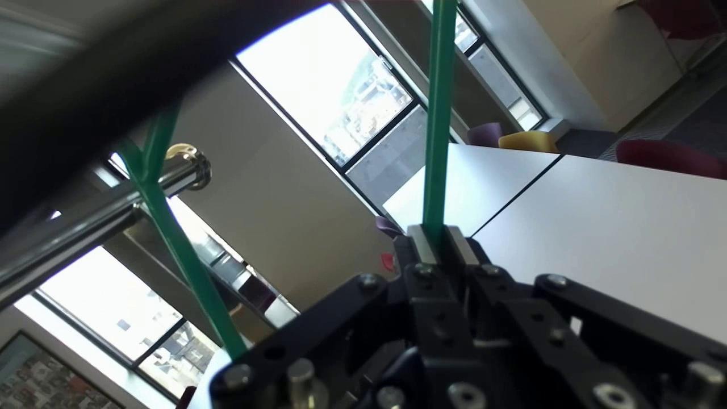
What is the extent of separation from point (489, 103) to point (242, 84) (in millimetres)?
2158

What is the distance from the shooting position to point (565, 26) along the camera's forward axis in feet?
9.298

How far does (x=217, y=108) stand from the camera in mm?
3282

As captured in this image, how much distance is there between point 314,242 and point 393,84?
1634mm

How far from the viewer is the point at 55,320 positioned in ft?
12.341

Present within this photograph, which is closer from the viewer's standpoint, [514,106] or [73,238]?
[73,238]

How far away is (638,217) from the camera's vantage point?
1127 mm

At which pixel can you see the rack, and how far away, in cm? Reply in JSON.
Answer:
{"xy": [73, 235], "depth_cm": 18.9}

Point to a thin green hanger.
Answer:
(438, 114)

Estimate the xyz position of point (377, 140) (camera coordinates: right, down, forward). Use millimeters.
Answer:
(195, -609, 3734)

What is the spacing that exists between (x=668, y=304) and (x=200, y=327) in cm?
356.4

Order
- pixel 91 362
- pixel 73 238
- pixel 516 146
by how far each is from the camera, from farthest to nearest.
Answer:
pixel 91 362 > pixel 516 146 > pixel 73 238

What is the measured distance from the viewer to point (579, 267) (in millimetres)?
1142

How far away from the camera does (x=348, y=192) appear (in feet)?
11.659

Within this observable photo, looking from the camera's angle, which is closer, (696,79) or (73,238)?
(73,238)

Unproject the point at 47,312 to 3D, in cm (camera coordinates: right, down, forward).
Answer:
(-299.6, 104.6, 375.8)

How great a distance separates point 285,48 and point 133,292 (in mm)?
2817

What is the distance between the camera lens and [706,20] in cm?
232.5

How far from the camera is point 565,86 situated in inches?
123.31
